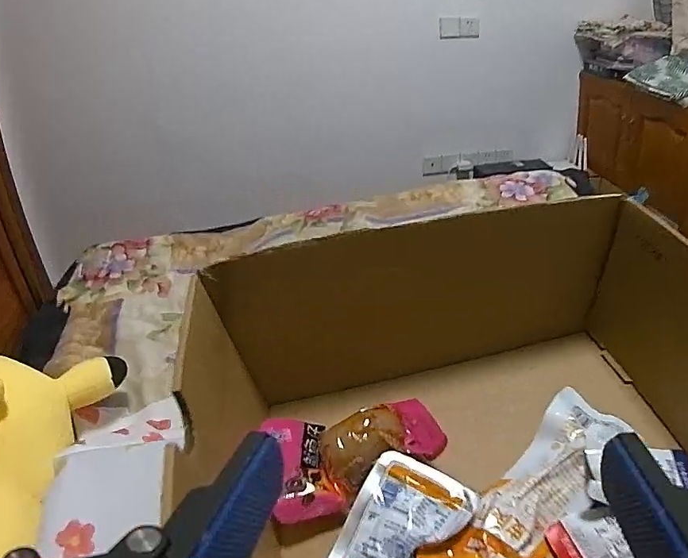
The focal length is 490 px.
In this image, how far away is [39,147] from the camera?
1.753 metres

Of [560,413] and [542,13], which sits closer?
[560,413]

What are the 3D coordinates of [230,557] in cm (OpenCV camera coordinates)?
(-2.5, 5.3, 8.3)

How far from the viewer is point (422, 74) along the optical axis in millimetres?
1892

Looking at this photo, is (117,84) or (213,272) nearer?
(213,272)

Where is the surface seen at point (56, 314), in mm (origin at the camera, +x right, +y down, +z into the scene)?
(-687, 70, 1005)

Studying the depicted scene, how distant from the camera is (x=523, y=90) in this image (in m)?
1.972

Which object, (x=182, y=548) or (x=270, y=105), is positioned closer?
(x=182, y=548)

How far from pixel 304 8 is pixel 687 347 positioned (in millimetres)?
1839

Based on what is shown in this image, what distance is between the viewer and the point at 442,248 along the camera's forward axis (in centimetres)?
32.1

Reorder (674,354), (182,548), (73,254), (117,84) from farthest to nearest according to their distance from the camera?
(73,254)
(117,84)
(674,354)
(182,548)

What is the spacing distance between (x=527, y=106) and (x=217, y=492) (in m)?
2.257

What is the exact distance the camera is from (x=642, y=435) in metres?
0.279

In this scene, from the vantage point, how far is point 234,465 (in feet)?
0.332

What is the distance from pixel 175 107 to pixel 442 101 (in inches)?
43.69

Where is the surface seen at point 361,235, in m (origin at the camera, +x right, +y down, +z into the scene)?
(0.011, -0.028, 0.309)

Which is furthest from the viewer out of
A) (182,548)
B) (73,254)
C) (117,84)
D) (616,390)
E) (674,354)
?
(73,254)

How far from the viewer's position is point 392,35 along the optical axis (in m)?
1.788

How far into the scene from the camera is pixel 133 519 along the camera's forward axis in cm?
29.0

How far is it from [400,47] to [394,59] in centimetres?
5.8

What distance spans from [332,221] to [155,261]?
0.473 m

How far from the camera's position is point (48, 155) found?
70.18 inches

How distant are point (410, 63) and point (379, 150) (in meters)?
0.400
